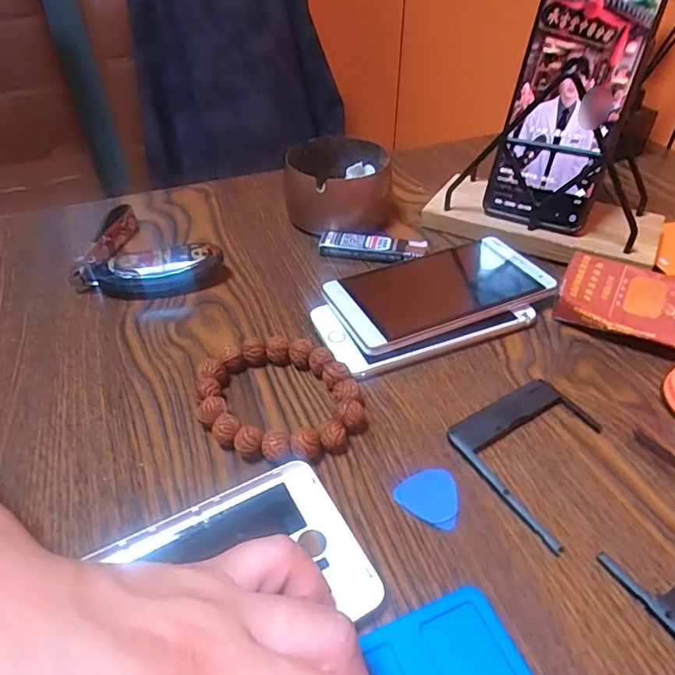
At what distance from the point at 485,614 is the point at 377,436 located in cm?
9.4

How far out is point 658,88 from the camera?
496mm

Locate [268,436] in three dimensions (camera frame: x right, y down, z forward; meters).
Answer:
(-0.033, 0.048, 0.244)

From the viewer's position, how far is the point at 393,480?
0.24m

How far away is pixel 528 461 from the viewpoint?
0.821ft

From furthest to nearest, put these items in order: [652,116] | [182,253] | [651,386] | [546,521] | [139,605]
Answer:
[652,116], [182,253], [651,386], [546,521], [139,605]

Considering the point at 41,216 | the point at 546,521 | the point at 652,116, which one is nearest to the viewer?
the point at 546,521

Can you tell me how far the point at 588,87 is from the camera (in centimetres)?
34.5

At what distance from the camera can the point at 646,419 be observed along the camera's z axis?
0.883 feet

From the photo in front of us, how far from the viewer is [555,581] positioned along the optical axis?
0.21m

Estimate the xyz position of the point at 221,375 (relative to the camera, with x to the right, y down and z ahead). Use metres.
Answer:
(-0.065, 0.021, 0.281)

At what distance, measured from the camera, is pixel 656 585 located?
20.7cm

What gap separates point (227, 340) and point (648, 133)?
479 mm

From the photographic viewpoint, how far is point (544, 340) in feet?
1.04

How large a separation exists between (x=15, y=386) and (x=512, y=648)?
0.930 feet

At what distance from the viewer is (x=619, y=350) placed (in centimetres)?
31.0

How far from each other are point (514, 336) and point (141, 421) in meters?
0.23

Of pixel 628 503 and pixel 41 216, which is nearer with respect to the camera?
pixel 628 503

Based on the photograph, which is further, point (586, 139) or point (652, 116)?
point (652, 116)

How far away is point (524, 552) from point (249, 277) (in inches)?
9.86

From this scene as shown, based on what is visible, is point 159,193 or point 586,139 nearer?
point 586,139

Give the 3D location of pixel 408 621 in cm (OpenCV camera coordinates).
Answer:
(2.8, 11.0, 19.5)

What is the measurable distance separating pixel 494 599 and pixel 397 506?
5.4 centimetres
